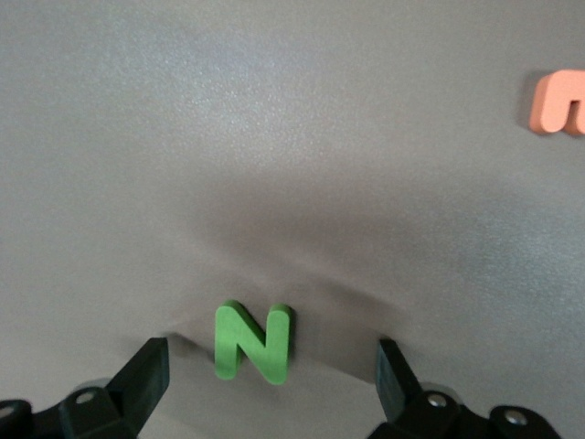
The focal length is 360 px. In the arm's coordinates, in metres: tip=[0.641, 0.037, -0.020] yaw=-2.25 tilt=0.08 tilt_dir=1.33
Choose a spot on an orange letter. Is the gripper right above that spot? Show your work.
Orange letter: at (561, 89)
Where the gripper would land: (273, 357)
Gap right in the image ~ 0.104 m
Gap up in the image ~ 0.110 m
Image right, in the arm's axes = (cos(yaw), sin(yaw)) = (cos(-2.25), sin(-2.25)) = (-0.628, -0.778)
Image up, in the arm's axes = (-sin(yaw), cos(yaw)) = (0.778, -0.628)
Move = gap right * image right + gap up * image up = 0.104 * (-0.628, -0.778) + 0.110 * (0.778, -0.628) = (0.020, -0.150) m
Target = tip + move = (0.641, 0.037) + (0.020, -0.150) = (0.661, -0.113) m
Length of the move = sqrt(0.020**2 + (-0.150)**2) = 0.151 m
Lined up (within 0.02 m)? 0.151 >= 0.02, so no
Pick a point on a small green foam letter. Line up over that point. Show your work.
Small green foam letter: at (240, 336)
Where the gripper would land: (273, 357)
Gap right in the image ~ -0.009 m
Gap up in the image ~ 0.021 m
Image right, in the arm's axes = (cos(yaw), sin(yaw)) = (cos(-2.25), sin(-2.25)) = (-0.628, -0.778)
Image up, in the arm's axes = (-sin(yaw), cos(yaw)) = (0.778, -0.628)
Move = gap right * image right + gap up * image up = -0.009 * (-0.628, -0.778) + 0.021 * (0.778, -0.628) = (0.022, -0.006) m
Target = tip + move = (0.641, 0.037) + (0.022, -0.006) = (0.663, 0.031) m
Length of the move = sqrt(0.022**2 + (-0.006)**2) = 0.023 m
Lined up before moving (within 0.02 m)? 0.023 >= 0.02, so no
